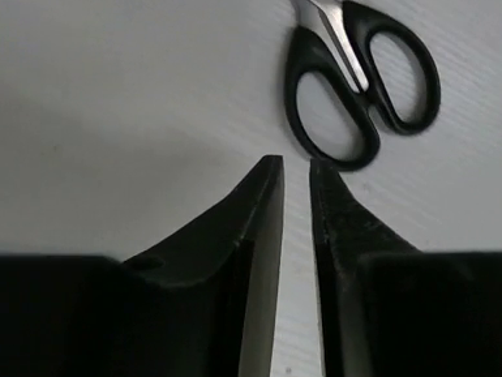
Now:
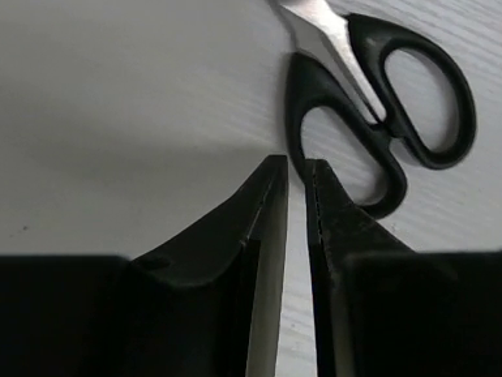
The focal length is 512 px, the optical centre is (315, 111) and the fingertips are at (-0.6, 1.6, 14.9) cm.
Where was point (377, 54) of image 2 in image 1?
[364, 35]
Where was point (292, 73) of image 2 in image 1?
[294, 45]
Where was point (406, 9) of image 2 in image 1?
[390, 2]
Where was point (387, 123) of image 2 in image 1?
[368, 92]
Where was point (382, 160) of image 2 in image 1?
[362, 125]
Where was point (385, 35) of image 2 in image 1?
[372, 21]
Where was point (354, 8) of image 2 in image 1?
out of view
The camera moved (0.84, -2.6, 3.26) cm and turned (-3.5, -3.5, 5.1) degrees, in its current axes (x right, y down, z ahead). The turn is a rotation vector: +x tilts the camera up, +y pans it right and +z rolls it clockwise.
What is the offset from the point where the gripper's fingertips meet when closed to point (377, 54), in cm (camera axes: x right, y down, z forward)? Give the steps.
Match in image 1: (364, 35)
Lens distortion: small
Corrected for the turn = (364, 35) rotated by (3.5, 3.5, -5.1) degrees = (388, -4)
Shift in y = -4 - 54 = -58 px
Pixels from centre = -4 - 111 = -115 px
Depth = (focal length * move down - pixels from centre * move ahead) / shift = (512 * (-2.6) - (-115) * 3.26) / (-58) = (-1331.2 - (-374.9)) / (-58) = -956.3 / (-58) = 16.5 cm
Right of the camera = (x - centre x) * depth / focal length = (377 - 315) * 16.5 / 512 = 2.0 cm
Down from the camera = (y - centre y) * depth / focal length = (54 - 111) * 16.5 / 512 = -1.8 cm
Offset = (right, down, depth) - fingertips = (2.0, -1.8, 16.5) - (-0.6, 1.6, 14.9) = (2.6, -3.4, 1.6) cm
Would the fingertips close on that exact spot? no
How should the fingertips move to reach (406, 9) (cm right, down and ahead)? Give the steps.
Match in image 1: (390, 2)
Lens distortion: small
Corrected for the turn = (390, 2) rotated by (3.5, 3.5, -5.1) degrees = (412, -40)
Shift in y = -40 - 9 = -49 px
Pixels from centre = -40 - 111 = -151 px
Depth = (focal length * move down - pixels from centre * move ahead) / shift = (512 * (-2.6) - (-151) * 3.26) / (-49) = (-1331.2 - (-492.26)) / (-49) = -838.94 / (-49) = 17.1 cm
Right of the camera = (x - centre x) * depth / focal length = (406 - 315) * 17.1 / 512 = 3.0 cm
Down from the camera = (y - centre y) * depth / focal length = (9 - 111) * 17.1 / 512 = -3.4 cm
Offset = (right, down, depth) - fingertips = (3.0, -3.4, 17.1) - (-0.6, 1.6, 14.9) = (3.6, -5.0, 2.2) cm
Would the fingertips close on that exact spot? no
